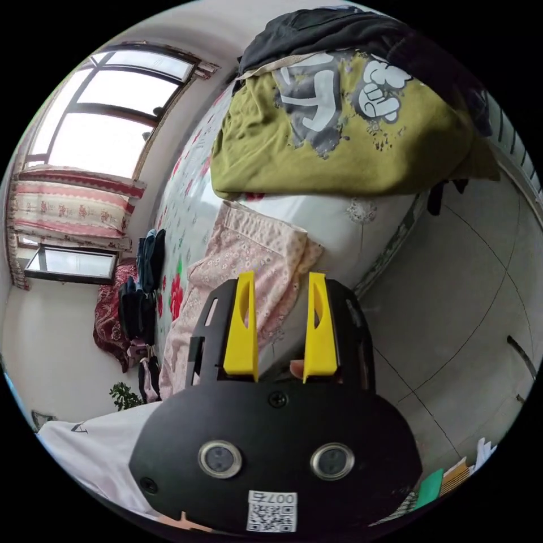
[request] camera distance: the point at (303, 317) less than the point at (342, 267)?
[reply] no
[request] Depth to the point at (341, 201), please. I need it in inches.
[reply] It's about 5.8 inches away.
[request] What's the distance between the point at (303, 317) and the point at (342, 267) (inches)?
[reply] That's roughly 3.0 inches.
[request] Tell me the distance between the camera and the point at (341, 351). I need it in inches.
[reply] Depth: 2.5 inches.
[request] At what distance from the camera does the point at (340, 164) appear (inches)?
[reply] 5.3 inches.
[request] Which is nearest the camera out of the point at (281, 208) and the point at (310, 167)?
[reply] It looks like the point at (310, 167) is nearer.
